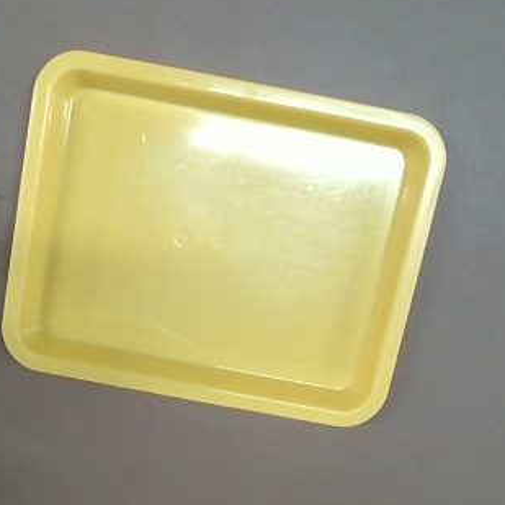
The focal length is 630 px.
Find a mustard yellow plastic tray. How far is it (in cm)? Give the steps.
Pixel: (229, 237)
Endpoints: (18, 202), (417, 279)
Apparent size = √((417 − 18)² + (279 − 202)²) = 406 px
Real size ≈ 33.1 cm
Distance from the camera = focal length × real size / apparent size = 630 × 33.1 / 406 = 51.4 cm
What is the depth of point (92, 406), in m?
0.572
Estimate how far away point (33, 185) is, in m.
0.508
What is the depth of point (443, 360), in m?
0.555
